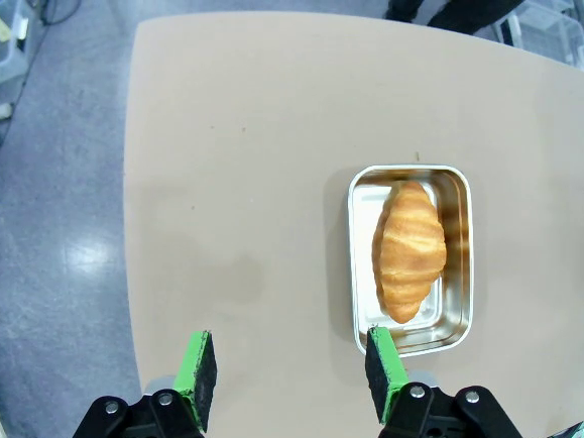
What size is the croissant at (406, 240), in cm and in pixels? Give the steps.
True span ≈ 13.3 cm
Edges: (399, 187), (417, 312)
Apparent span = √((417 - 399)² + (312 - 187)²) = 126 px
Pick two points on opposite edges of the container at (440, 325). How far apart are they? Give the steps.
True span ≈ 19.8 cm
Edges: (407, 164), (415, 354)
Apparent span = √((415 - 407)² + (354 - 164)²) = 190 px
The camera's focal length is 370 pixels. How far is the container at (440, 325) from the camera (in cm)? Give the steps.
Distance = focal length · true span / apparent span = 370 · 19.8 / 190 = 38.6 cm
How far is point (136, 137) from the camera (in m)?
0.345
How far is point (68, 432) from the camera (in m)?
1.176
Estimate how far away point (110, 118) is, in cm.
112.3
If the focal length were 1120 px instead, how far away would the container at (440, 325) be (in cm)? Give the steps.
Distance = focal length · true span / apparent span = 1120 · 19.8 / 190 = 116.7 cm
